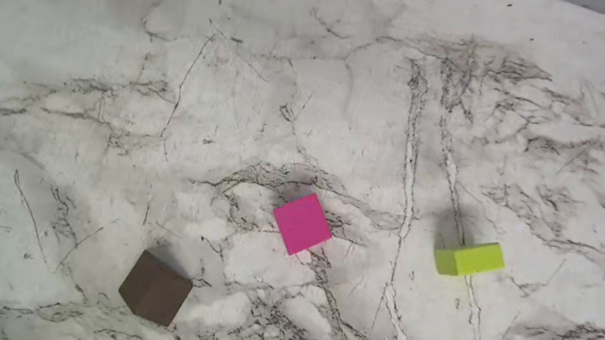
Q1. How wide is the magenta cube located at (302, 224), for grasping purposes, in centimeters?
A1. 3.1 cm

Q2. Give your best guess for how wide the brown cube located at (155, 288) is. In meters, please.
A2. 0.038 m

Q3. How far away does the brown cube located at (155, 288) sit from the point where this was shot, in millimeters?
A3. 246 mm

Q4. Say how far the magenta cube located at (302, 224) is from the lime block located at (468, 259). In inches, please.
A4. 4.0 in

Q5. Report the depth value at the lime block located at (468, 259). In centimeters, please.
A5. 24.8 cm

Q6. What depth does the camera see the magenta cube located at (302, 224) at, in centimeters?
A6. 26.1 cm

